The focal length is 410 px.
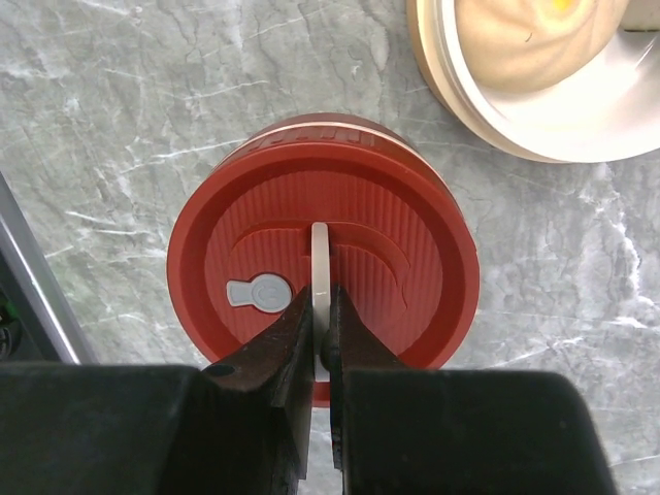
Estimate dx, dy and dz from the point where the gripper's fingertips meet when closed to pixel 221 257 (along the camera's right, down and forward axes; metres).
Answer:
(-0.038, -0.014, 0.002)

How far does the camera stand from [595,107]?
15.3cm

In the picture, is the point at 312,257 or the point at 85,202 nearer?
the point at 312,257

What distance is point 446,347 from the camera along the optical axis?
15.3 cm

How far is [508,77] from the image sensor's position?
140 mm

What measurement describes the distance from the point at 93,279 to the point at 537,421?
9.65 inches

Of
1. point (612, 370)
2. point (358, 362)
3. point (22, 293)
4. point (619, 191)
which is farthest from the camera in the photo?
point (612, 370)

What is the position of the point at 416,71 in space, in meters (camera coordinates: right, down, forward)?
(0.034, -0.075, 0.175)

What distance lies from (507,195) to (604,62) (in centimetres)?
6.8

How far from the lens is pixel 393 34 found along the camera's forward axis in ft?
0.56

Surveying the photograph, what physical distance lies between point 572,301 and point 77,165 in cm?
27.2

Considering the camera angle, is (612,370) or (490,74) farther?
(612,370)

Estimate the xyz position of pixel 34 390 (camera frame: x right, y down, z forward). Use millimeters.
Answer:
(-25, 12, 33)

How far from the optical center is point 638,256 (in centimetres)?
21.7

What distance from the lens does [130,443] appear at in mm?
30

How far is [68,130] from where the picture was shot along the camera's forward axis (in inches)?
7.38

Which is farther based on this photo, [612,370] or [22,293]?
[612,370]

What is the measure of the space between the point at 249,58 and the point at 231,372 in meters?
0.15

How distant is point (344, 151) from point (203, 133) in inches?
3.64

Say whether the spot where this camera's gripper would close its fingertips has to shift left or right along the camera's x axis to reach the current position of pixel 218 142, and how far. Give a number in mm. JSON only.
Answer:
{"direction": "left", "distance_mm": 51}

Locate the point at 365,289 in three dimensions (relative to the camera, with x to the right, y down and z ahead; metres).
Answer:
(0.010, 0.016, 0.151)

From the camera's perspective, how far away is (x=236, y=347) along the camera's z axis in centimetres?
16.3

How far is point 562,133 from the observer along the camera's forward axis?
14.2 centimetres

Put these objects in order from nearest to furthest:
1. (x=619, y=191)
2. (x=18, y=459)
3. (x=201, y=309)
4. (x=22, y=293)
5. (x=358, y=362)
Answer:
1. (x=18, y=459)
2. (x=358, y=362)
3. (x=201, y=309)
4. (x=619, y=191)
5. (x=22, y=293)

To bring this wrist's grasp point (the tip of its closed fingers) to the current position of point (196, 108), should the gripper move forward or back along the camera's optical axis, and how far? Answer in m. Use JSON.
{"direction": "forward", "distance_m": 0.034}

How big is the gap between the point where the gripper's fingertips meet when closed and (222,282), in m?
0.04

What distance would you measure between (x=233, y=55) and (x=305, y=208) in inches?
3.25
